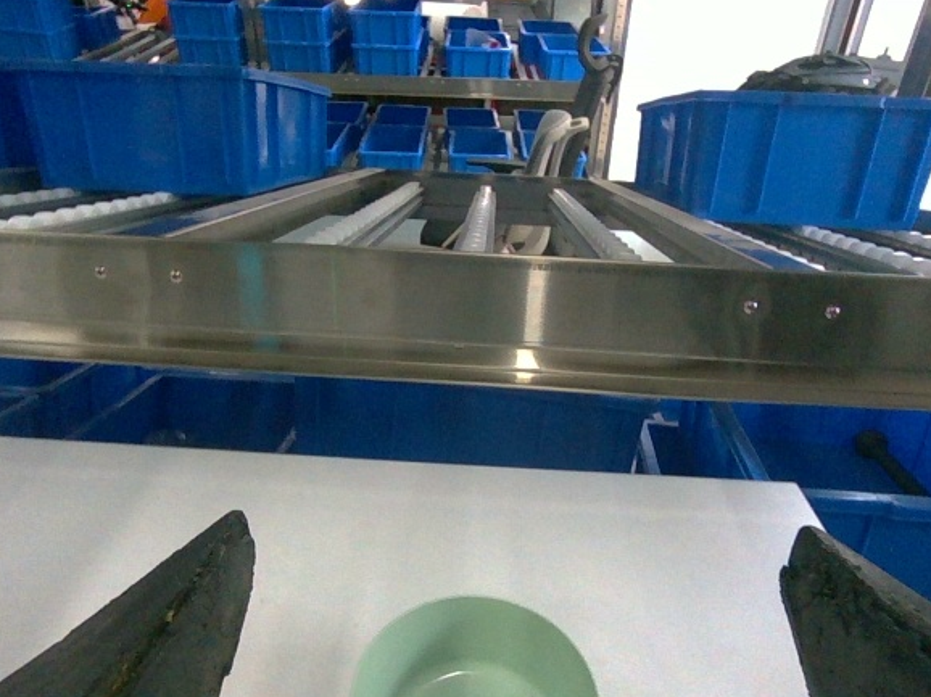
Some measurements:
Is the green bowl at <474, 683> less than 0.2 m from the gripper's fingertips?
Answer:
no
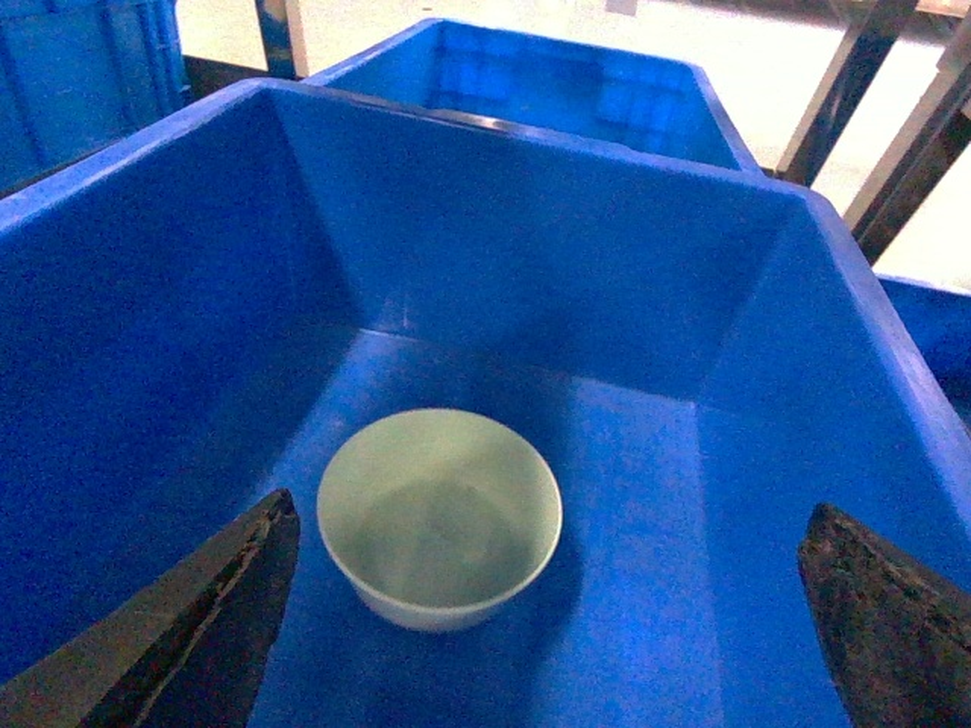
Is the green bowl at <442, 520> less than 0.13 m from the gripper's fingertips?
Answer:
no
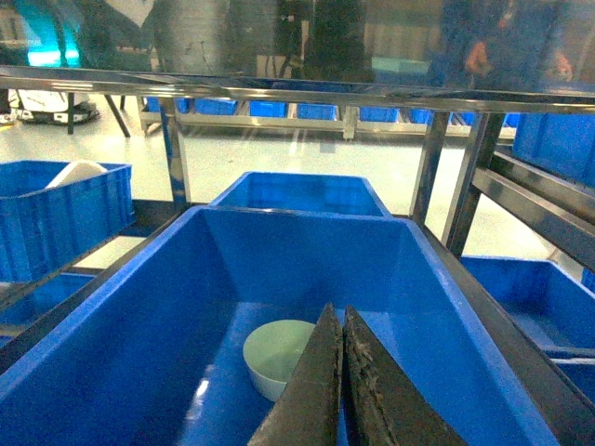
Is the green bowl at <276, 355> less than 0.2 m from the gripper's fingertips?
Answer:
no
